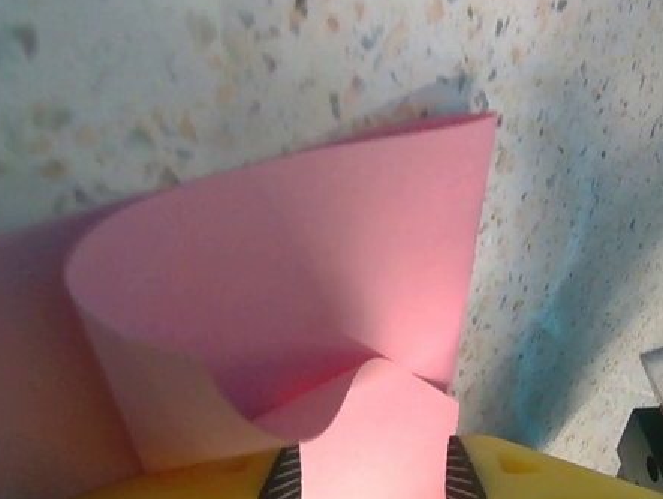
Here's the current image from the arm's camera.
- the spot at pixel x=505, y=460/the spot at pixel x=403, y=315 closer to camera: the spot at pixel x=505, y=460
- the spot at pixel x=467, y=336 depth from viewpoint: 13 centimeters
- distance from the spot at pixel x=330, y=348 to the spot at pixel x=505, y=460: 3 centimeters
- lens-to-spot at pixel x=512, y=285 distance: 14 centimeters
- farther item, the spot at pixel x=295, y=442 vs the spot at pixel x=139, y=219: the spot at pixel x=295, y=442
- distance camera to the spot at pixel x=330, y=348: 9 centimeters
